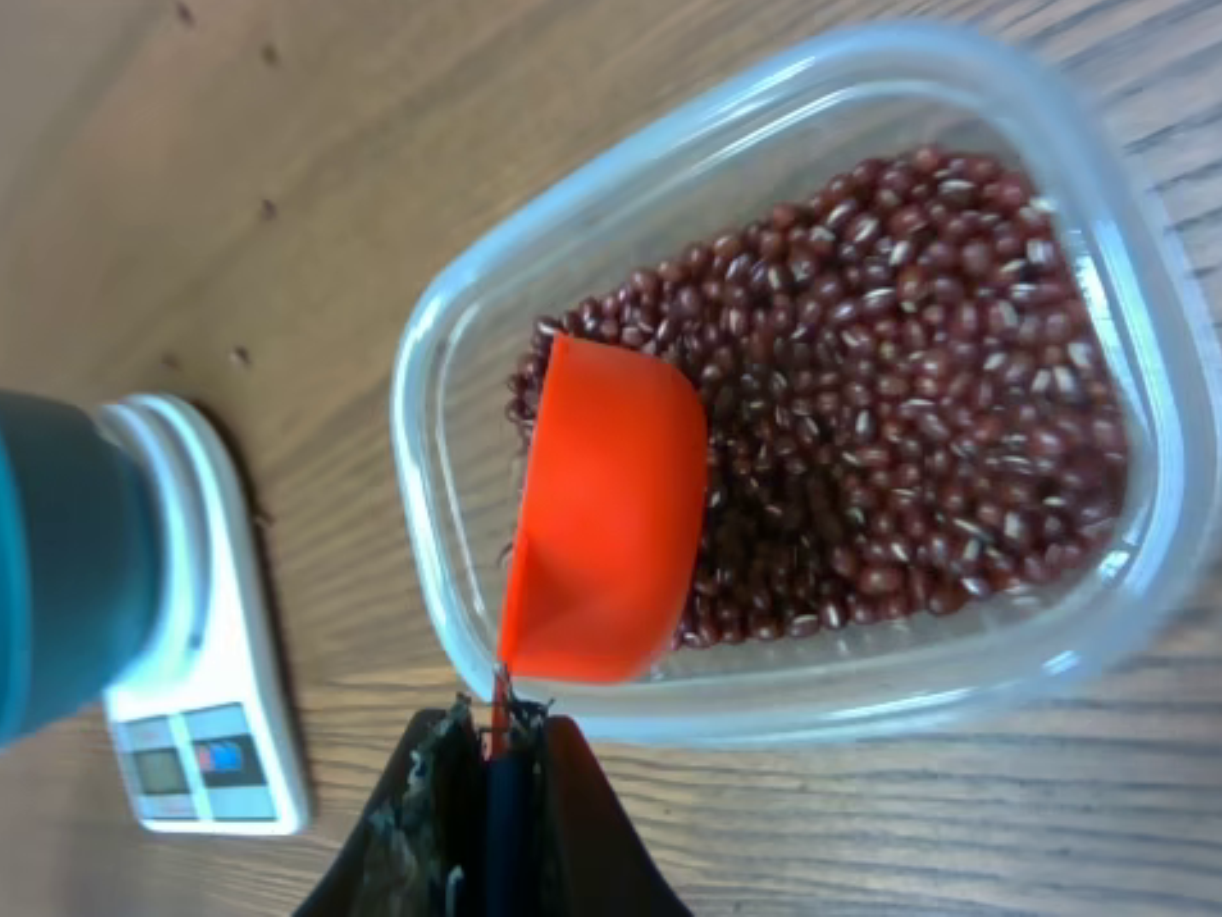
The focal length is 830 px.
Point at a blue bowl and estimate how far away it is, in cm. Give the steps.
Location: (29, 505)
Edge pixels: (22, 395), (44, 722)
Apparent size = √((44 - 22)² + (722 - 395)²) = 328 px
Real size ≈ 13.8 cm
Distance = focal length × real size / apparent size = 830 × 13.8 / 328 = 34.9 cm
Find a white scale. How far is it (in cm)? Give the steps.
Location: (206, 738)
Edge pixels: (130, 397), (224, 832)
Apparent size = √((224 - 130)² + (832 - 397)²) = 445 px
Real size ≈ 21.5 cm
Distance = focal length × real size / apparent size = 830 × 21.5 / 445 = 40.1 cm
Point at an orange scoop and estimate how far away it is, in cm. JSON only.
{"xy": [611, 516], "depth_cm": 12.9}
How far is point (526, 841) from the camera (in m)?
0.074
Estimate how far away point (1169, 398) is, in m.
0.112
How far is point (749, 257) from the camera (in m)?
0.190
